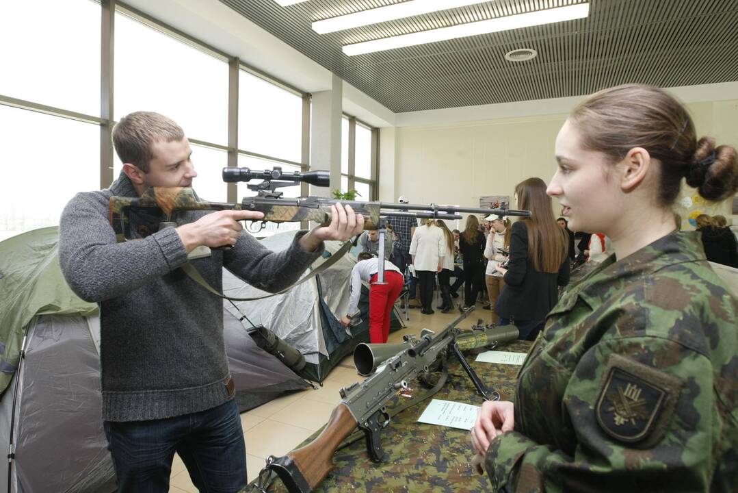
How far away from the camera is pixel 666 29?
18.0 ft

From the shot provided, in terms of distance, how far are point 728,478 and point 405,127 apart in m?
10.0

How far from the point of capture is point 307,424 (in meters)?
2.92

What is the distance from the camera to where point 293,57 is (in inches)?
255

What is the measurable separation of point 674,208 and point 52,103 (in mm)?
4910

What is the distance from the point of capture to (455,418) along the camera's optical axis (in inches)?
53.0

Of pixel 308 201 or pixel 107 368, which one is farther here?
pixel 308 201

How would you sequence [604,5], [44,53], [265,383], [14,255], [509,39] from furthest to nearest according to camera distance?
1. [509,39]
2. [604,5]
3. [44,53]
4. [265,383]
5. [14,255]

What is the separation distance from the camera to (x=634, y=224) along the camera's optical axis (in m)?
0.71

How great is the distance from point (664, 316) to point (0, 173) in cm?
471

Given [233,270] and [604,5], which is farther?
[604,5]

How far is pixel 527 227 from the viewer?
244 centimetres

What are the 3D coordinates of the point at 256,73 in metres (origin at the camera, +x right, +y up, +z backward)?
(-1.71, 2.62, -6.45)

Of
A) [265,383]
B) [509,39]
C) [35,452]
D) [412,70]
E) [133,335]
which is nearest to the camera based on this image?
[133,335]

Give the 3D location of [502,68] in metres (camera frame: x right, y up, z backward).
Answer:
(2.19, 2.93, -6.98)

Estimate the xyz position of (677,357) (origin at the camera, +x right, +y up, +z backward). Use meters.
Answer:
(0.39, -0.14, -0.53)

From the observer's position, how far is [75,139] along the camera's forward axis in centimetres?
423

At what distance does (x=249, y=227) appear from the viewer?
4.57ft

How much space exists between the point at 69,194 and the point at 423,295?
4559mm

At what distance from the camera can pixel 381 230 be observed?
1.89m

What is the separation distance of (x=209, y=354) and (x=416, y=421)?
67cm

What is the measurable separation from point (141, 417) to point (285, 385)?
2347 mm

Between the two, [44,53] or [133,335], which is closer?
[133,335]
